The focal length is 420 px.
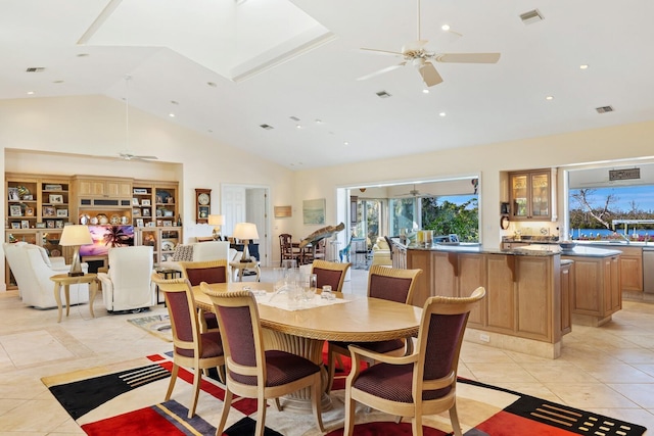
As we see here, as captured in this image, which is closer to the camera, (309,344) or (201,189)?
(309,344)

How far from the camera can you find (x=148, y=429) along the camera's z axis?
8.80 ft

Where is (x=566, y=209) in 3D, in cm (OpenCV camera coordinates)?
(449, -15, 786)

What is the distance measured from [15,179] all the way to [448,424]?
9.65 meters

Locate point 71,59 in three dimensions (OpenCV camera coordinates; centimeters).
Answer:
(-379, -235, 621)

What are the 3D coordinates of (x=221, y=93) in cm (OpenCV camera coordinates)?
(-202, -238, 800)

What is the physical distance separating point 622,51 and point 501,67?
1297 millimetres

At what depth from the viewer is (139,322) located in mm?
5613

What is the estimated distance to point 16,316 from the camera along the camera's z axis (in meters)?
6.04

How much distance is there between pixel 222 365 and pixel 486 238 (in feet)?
21.7

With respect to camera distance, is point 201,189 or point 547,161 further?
point 201,189

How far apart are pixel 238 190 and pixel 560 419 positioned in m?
10.9

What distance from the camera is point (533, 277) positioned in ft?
13.6

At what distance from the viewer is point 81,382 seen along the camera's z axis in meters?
3.51

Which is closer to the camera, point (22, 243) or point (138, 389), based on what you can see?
point (138, 389)

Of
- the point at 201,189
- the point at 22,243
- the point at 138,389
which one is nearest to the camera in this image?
the point at 138,389

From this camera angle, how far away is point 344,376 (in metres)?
3.59

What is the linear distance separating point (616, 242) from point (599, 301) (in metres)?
3.00

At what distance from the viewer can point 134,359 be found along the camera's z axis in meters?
4.09

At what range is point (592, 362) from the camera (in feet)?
12.9

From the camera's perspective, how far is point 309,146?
10.2 metres

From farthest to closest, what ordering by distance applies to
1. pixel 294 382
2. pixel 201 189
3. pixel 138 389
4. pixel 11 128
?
pixel 201 189 > pixel 11 128 > pixel 138 389 > pixel 294 382

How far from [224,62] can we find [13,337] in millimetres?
5036
